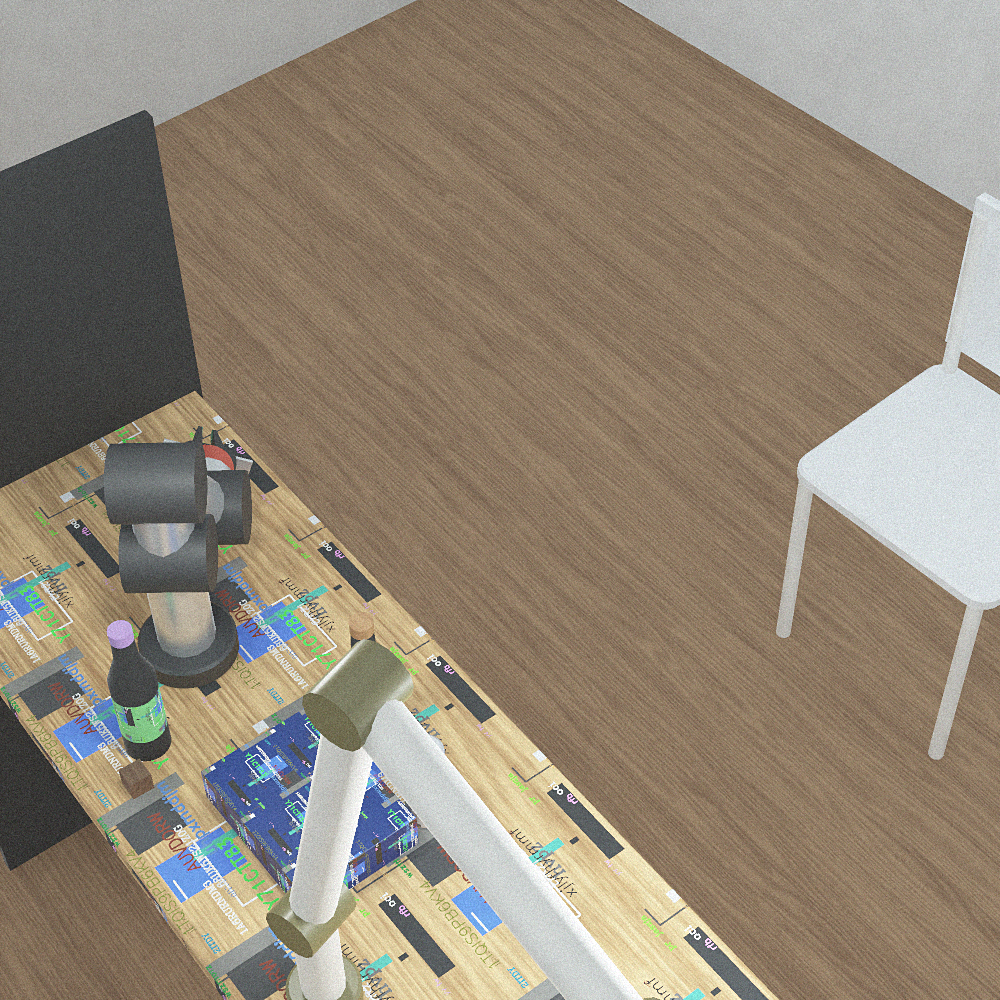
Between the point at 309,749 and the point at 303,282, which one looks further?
the point at 303,282

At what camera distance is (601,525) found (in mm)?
3836

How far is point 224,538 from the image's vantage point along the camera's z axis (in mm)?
2475

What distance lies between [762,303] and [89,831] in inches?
76.06

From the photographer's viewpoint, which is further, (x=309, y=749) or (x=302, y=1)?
(x=302, y=1)

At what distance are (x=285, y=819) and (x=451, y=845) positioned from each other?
707mm

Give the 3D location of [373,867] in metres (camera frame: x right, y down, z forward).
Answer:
(-0.154, 0.446, 2.283)

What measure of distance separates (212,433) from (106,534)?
0.682 ft

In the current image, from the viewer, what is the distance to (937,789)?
339.1 centimetres

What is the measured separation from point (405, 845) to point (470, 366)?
6.544 ft

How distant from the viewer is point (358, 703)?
1.604m

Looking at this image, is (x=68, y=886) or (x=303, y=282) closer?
(x=68, y=886)

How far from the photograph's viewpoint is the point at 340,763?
1.695 m

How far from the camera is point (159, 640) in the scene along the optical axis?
2.481m

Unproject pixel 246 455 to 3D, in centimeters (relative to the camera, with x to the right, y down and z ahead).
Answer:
(-37.5, -6.6, 277.8)

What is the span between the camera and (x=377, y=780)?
2.316 meters

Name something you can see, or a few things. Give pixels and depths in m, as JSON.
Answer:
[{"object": "cube", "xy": [136, 778], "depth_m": 2.356}]

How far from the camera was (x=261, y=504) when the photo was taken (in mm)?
2711
